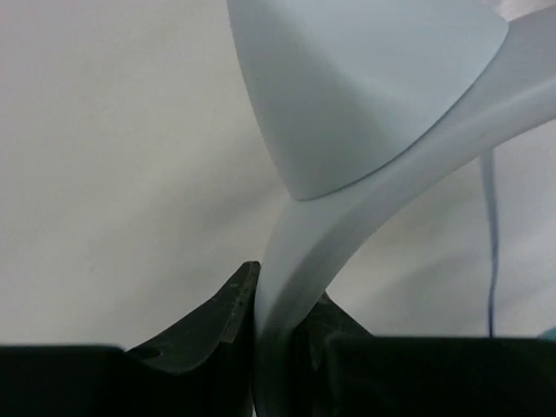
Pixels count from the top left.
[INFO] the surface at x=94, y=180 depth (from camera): 340 millimetres
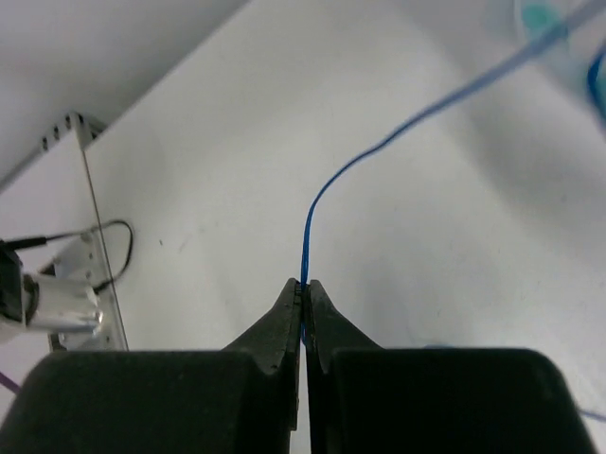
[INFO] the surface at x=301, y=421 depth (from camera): 86 millimetres
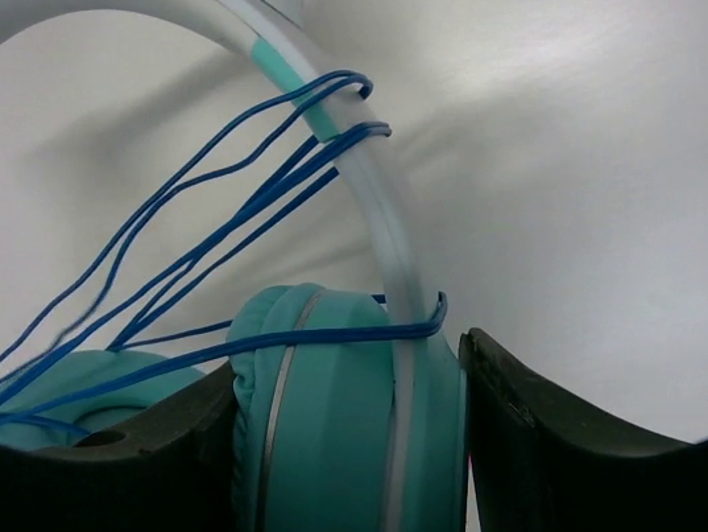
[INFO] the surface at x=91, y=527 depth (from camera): 56 millimetres
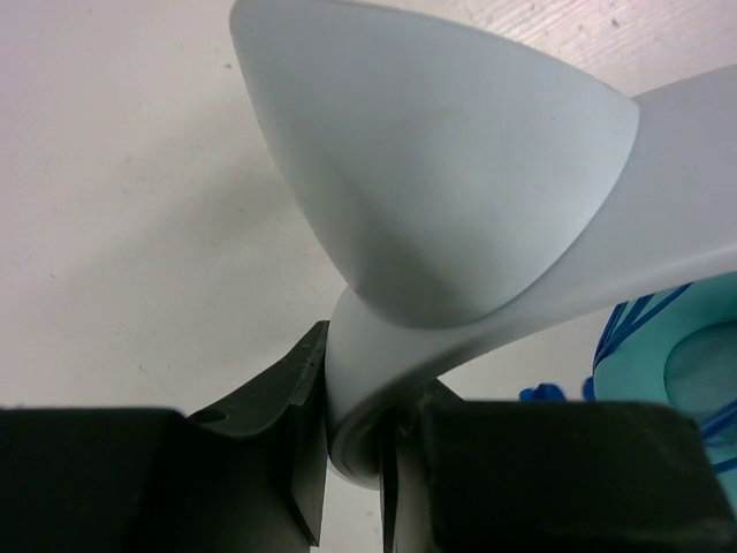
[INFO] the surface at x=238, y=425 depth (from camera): 69 millimetres
